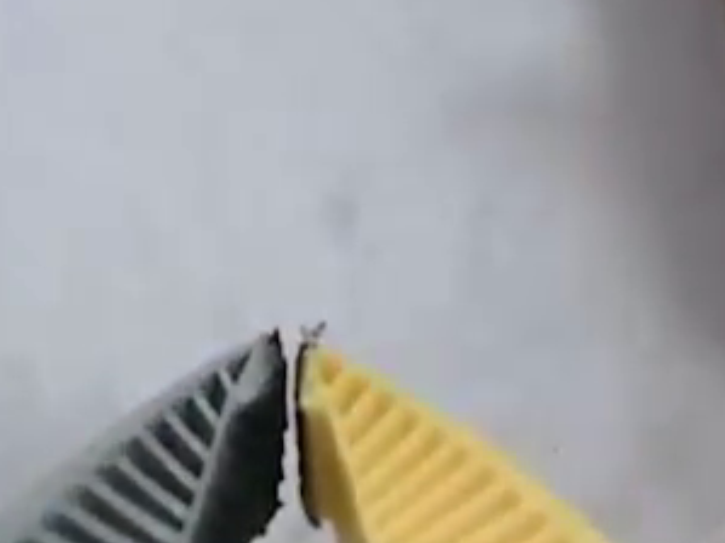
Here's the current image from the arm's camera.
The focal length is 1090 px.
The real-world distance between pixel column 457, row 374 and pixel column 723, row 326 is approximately 2.2 inches.
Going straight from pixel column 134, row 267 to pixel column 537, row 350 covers 3.6 inches.
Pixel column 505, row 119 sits 10.5 inches from the camera.
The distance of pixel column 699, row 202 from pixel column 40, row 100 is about 6.6 inches.
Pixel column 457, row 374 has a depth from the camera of 9.1 inches.
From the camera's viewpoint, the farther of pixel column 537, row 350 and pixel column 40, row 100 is pixel column 40, row 100.
